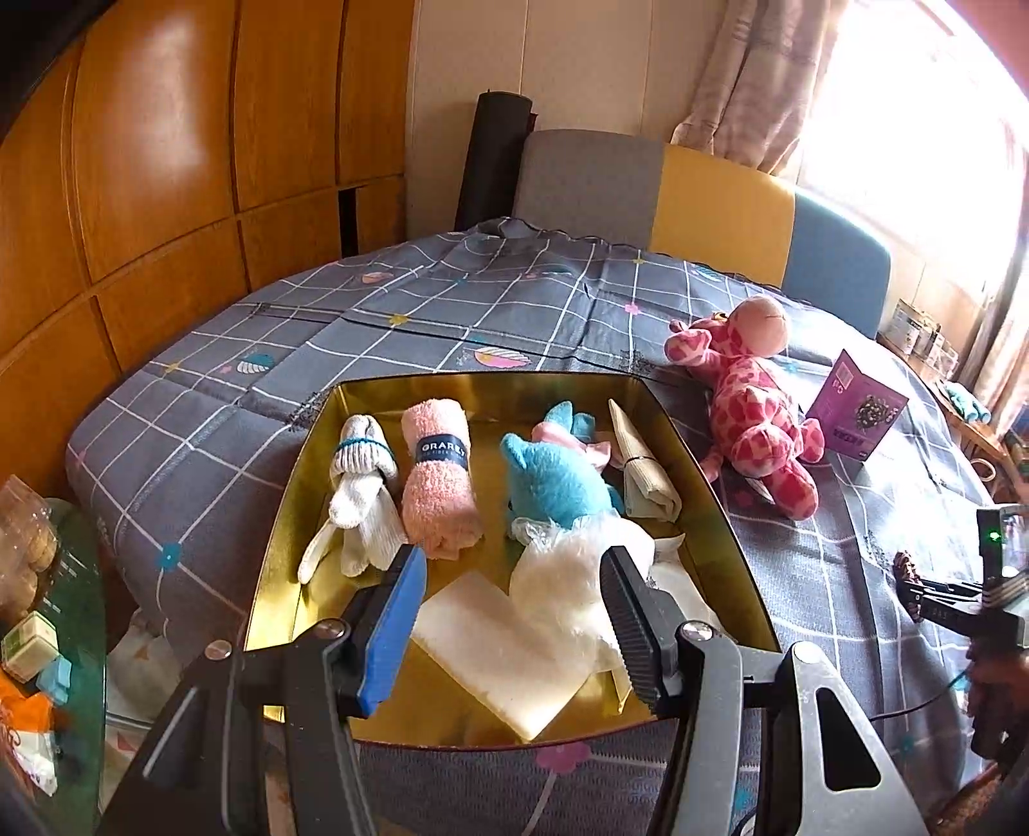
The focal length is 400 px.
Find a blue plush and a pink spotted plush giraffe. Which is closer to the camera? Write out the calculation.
Blue plush: at (554, 483), depth ≈ 21.6 cm
Pink spotted plush giraffe: at (753, 412), depth ≈ 28.1 cm
Depths: 21.6 < 28.1
Closer to the camera: blue plush
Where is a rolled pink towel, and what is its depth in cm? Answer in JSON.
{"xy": [438, 483], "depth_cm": 24.7}
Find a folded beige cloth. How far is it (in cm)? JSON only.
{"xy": [644, 470], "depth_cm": 27.3}
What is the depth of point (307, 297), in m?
0.59
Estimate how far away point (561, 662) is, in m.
0.18
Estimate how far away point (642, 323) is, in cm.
56.0
